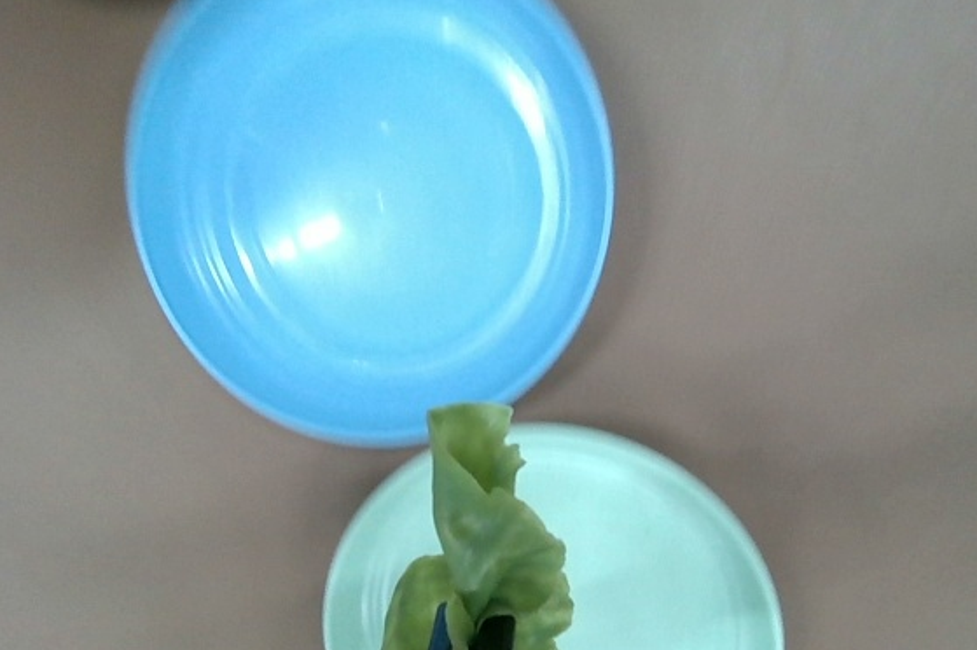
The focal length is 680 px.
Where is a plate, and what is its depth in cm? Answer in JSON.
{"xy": [371, 170], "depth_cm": 27.1}
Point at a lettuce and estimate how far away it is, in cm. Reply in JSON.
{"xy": [500, 567], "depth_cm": 15.2}
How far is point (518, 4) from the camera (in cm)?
24.1
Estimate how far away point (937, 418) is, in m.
0.257
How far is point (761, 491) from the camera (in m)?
0.271
